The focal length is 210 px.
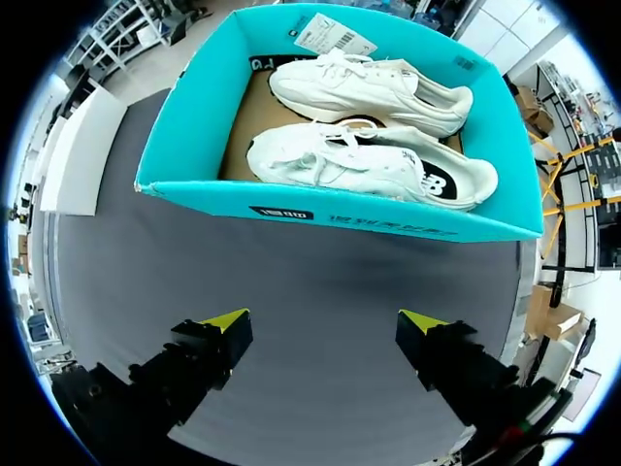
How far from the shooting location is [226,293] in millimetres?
259

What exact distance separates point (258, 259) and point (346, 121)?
0.239 m

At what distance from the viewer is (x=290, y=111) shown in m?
0.269

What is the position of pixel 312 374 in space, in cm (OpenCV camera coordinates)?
(-1.9, 20.4, 26.0)

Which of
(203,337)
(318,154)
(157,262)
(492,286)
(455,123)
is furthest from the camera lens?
(492,286)

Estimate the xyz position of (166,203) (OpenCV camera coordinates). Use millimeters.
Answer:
(-263, -59, 259)

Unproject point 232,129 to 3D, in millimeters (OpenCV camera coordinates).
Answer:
(-146, -172, 264)

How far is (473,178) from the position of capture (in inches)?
7.33

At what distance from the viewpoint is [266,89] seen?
268 millimetres

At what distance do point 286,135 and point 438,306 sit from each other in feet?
1.049

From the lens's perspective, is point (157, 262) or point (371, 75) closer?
point (371, 75)

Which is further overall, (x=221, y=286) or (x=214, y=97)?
(x=221, y=286)

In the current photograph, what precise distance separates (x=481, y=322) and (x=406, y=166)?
33.0 centimetres

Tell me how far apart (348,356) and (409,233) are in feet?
0.641

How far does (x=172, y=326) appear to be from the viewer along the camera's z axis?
250 millimetres

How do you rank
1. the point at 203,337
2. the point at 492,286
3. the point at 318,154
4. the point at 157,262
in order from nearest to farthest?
the point at 203,337 → the point at 318,154 → the point at 157,262 → the point at 492,286

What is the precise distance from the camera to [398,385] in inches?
10.42

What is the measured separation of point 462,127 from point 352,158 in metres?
0.273

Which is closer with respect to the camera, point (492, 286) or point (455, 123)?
point (455, 123)

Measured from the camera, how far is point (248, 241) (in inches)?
10.39

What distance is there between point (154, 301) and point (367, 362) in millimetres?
370

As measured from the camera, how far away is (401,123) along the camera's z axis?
241 mm

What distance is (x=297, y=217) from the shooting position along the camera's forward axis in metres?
0.217
